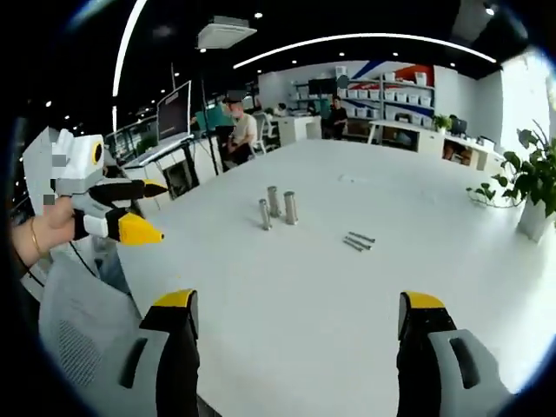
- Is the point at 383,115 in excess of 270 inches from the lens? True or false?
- false
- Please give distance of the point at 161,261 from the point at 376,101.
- 499.6 centimetres
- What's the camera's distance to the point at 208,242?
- 37.8 centimetres
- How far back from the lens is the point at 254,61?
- 362.3 centimetres
